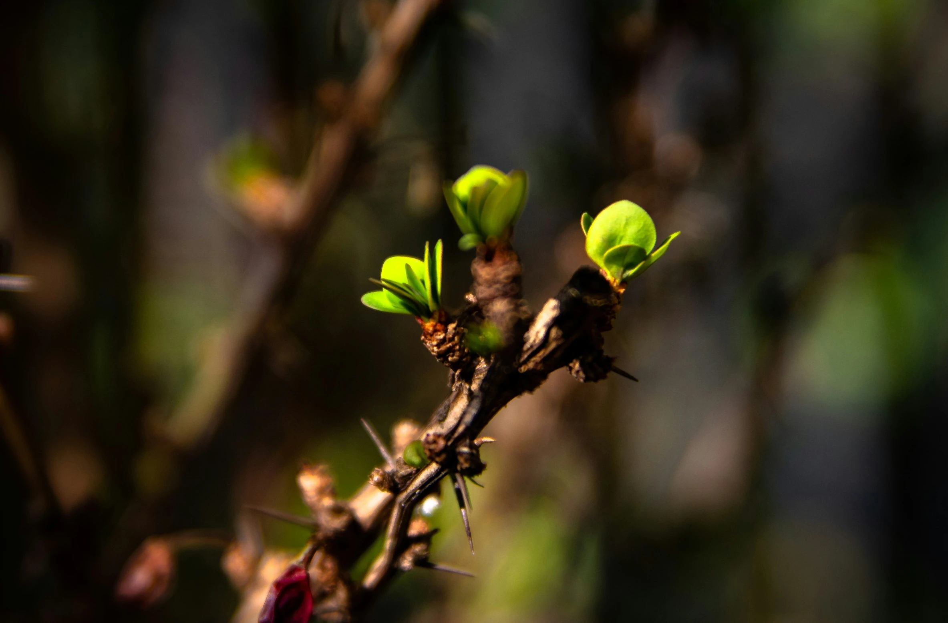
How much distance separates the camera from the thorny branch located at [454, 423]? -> About 6.3 cm
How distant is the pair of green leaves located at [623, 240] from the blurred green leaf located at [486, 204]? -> About 1.5 cm
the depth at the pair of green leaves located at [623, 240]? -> About 5.8 cm
